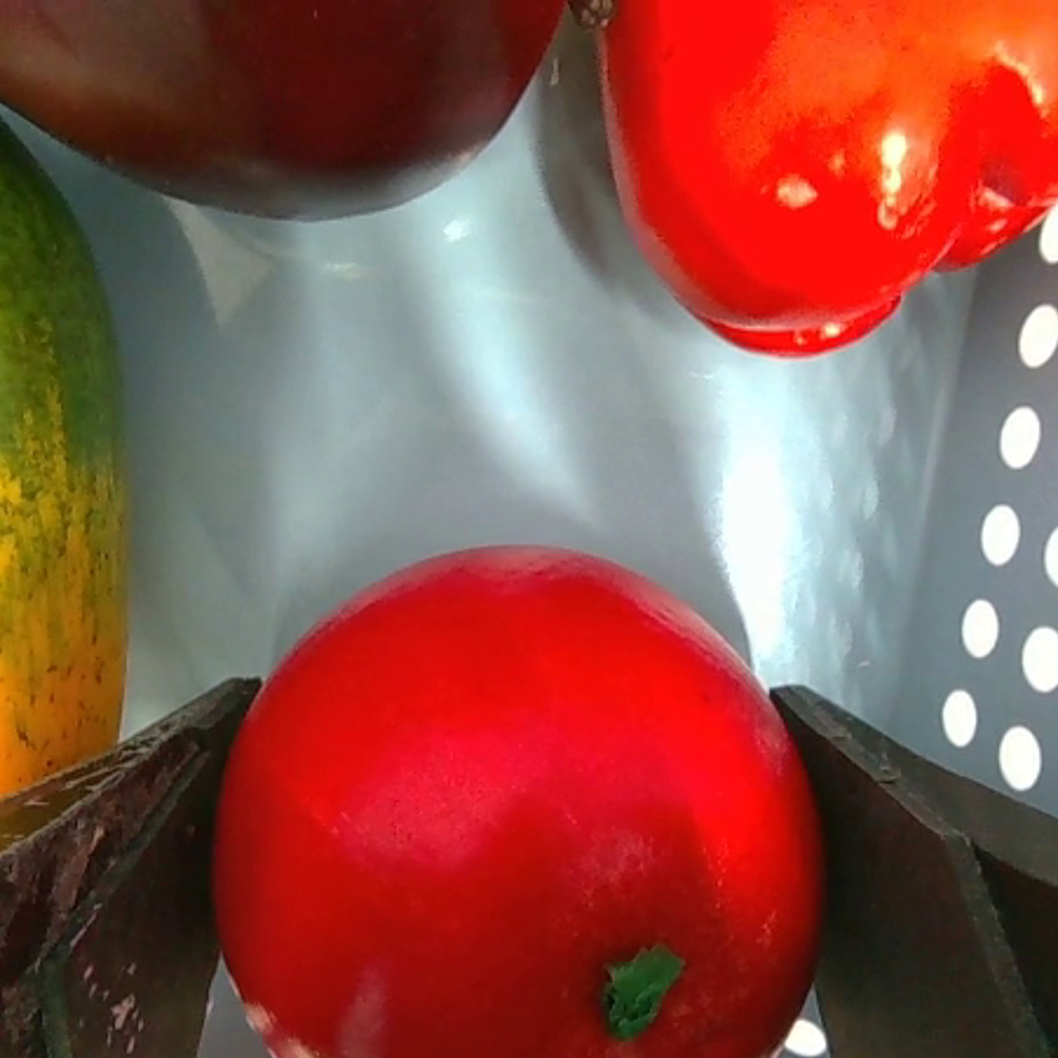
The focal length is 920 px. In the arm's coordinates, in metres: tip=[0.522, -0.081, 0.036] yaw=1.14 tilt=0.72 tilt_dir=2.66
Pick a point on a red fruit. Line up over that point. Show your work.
Red fruit: pixel (521, 838)
Spot straight below the gripper: (521, 695)
Gap right in the picture ≈ -0.002 m
Gap up in the picture ≈ 0.004 m
Picture right, in the arm's axes = (cos(yaw), sin(yaw)) = (cos(1.14), sin(1.14)) = (0.418, 0.909)
Picture up, in the arm's axes = (-sin(yaw), cos(yaw)) = (-0.909, 0.418)
Move = gap right * picture right + gap up * picture up = -0.002 * (0.418, 0.909) + 0.004 * (-0.909, 0.418) = (-0.004, 0.000) m
Target = tip + move = (0.522, -0.081) + (-0.004, 0.000) = (0.518, -0.081) m
Distance to move = sqrt((-0.004)^2 + 0.000^2) = 0.004 m
Already lined up (within 0.02 m)? 0.004 < 0.02, so yes
